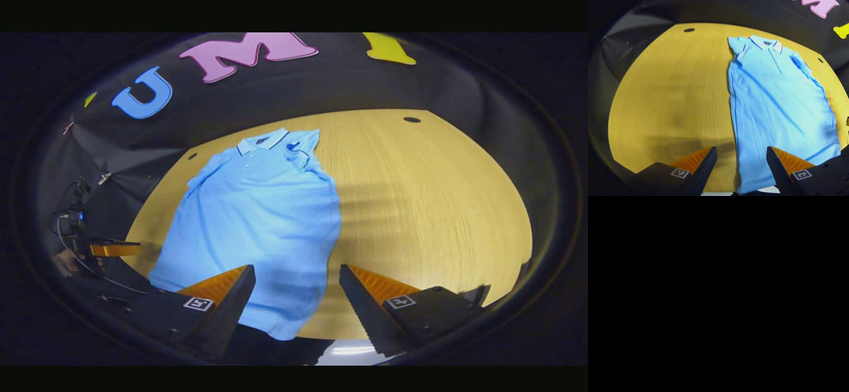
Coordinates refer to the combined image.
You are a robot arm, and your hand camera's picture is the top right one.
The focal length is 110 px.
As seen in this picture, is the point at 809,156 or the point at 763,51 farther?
the point at 763,51

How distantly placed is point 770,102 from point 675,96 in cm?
22.0

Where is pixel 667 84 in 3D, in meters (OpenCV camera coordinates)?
(-0.128, -0.037, 0.247)

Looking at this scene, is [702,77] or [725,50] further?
[725,50]

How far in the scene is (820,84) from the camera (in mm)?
288

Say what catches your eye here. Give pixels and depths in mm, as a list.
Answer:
- table [663, 88]: 240 mm
- whole shirt [777, 108]: 224 mm

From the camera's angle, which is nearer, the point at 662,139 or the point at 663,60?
the point at 662,139

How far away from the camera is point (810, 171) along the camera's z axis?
0.041m

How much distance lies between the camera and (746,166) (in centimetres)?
15.6

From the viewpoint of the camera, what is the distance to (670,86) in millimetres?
245

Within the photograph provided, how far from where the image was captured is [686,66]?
0.283m

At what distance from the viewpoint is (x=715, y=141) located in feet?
0.604

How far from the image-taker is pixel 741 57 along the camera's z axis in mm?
305

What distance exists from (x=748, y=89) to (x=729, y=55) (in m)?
0.155

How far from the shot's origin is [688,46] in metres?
0.343

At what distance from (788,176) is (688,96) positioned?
23.0 centimetres

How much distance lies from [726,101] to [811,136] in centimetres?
24.3

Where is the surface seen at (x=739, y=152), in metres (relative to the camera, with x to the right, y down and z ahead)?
(0.033, 0.111, 0.171)
